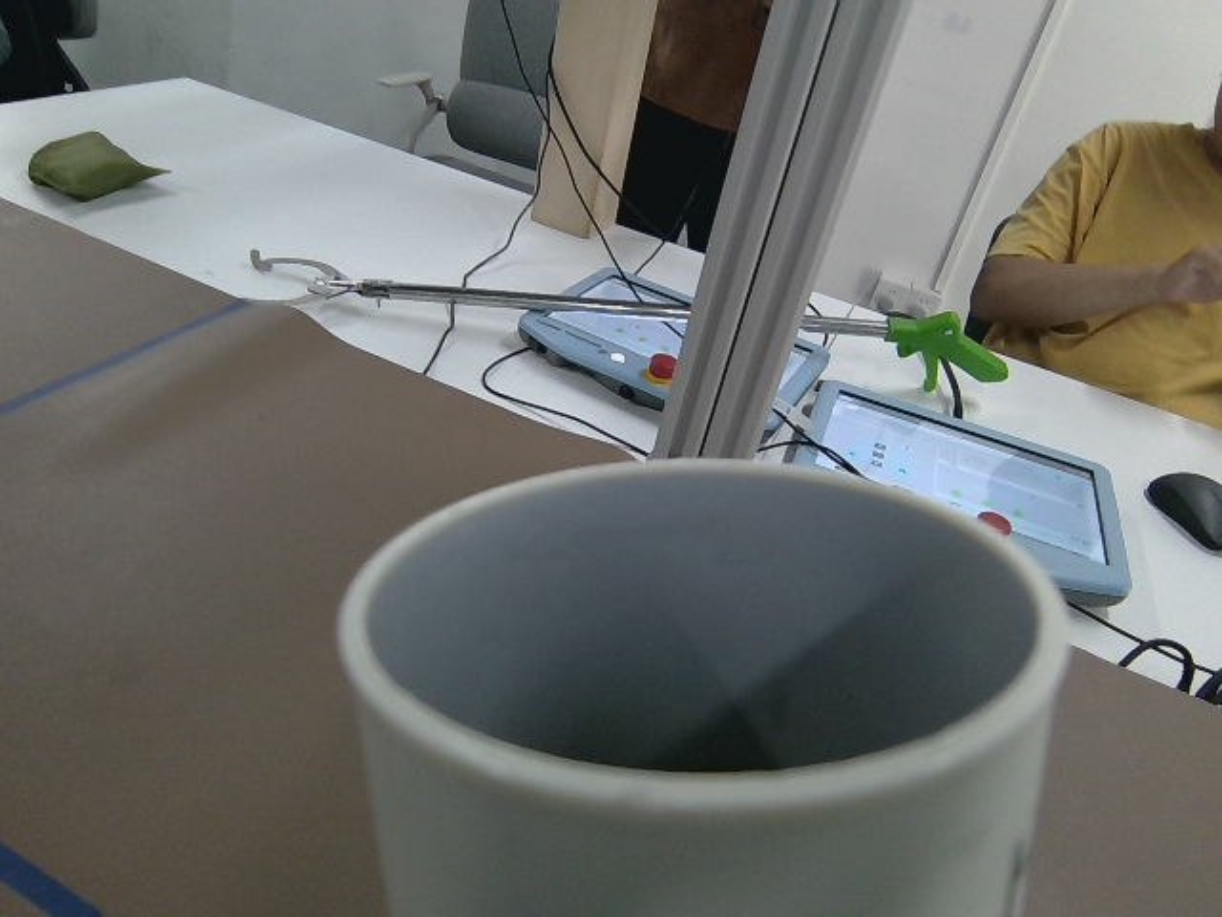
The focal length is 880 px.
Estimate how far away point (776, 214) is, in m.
0.477
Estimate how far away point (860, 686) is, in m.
0.138
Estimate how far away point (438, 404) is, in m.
0.643
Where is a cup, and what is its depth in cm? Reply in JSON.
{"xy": [684, 686], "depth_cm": 15.5}
